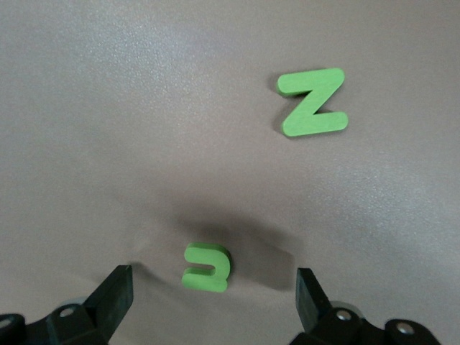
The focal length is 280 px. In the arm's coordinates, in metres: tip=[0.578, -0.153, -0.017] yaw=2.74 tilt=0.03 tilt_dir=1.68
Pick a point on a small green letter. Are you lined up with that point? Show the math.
Small green letter: at (221, 267)
Going straight down, the gripper lands at: (214, 280)
Error right in the picture ≈ 0.005 m
Error up in the picture ≈ 0.015 m
Picture right, in the arm's axes = (cos(yaw), sin(yaw)) = (cos(2.74), sin(2.74)) = (-0.920, 0.391)
Picture up, in the arm's axes = (-sin(yaw), cos(yaw)) = (-0.391, -0.920)
Move = error right × picture right + error up × picture up = 0.005 × (-0.920, 0.391) + 0.015 × (-0.391, -0.920) = (-0.010, -0.012) m
Target = tip + move = (0.578, -0.153) + (-0.010, -0.012) = (0.568, -0.165) m
Distance to move = √((-0.010)² + (-0.012)²) = 0.016 m
Lined up (within 0.02 m)? 0.016 < 0.02, so yes
